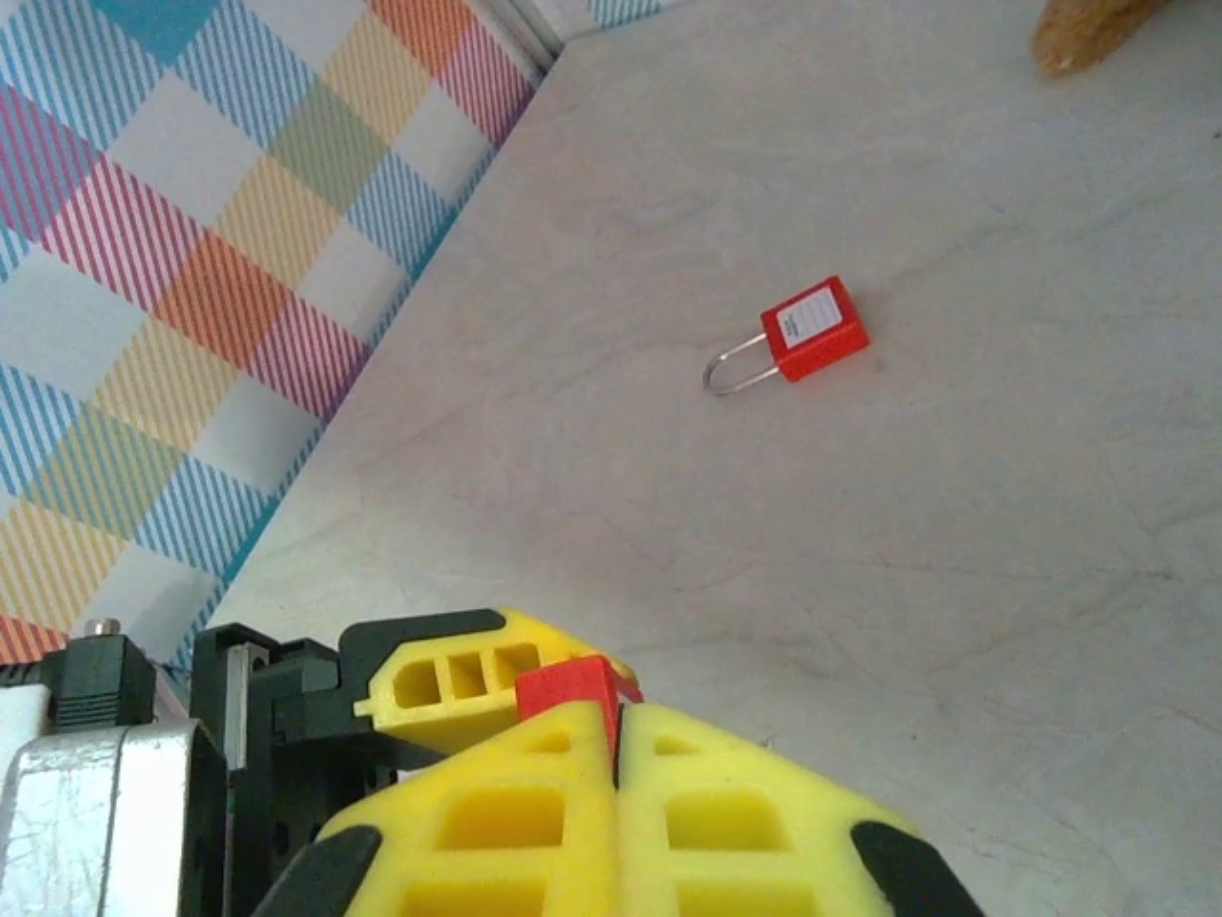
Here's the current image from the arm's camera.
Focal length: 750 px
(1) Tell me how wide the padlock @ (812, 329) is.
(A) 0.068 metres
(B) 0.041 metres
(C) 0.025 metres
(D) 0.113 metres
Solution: B
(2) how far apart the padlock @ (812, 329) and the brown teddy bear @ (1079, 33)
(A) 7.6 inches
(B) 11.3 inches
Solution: A
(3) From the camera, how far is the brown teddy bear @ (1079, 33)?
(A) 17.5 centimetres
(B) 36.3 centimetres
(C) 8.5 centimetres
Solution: B
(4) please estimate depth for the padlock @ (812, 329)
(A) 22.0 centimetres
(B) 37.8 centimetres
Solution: B
